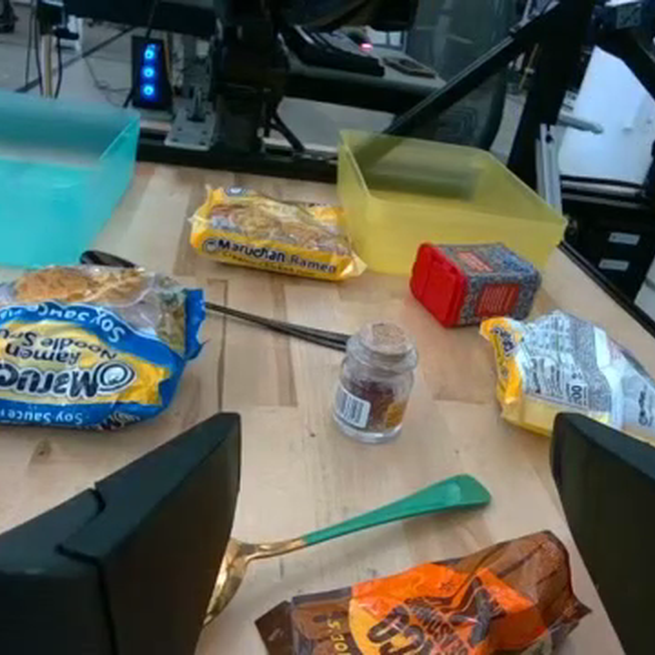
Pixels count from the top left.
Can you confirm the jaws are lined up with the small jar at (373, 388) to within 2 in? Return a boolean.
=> False
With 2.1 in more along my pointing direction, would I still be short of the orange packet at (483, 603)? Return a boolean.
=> True
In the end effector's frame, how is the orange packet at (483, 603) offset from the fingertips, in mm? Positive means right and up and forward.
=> (+40, -114, +75)
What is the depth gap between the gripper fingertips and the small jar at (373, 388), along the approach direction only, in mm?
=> 187
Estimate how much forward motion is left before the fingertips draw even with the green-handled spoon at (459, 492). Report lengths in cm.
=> 15
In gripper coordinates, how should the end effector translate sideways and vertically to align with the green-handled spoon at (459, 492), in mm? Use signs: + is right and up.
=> (+44, -119)
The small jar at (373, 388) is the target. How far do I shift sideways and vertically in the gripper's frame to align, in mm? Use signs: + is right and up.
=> (+2, -78)
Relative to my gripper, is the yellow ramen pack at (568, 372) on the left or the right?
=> right
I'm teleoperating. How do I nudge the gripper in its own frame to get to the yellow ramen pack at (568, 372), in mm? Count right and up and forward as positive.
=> (+119, -86, +225)
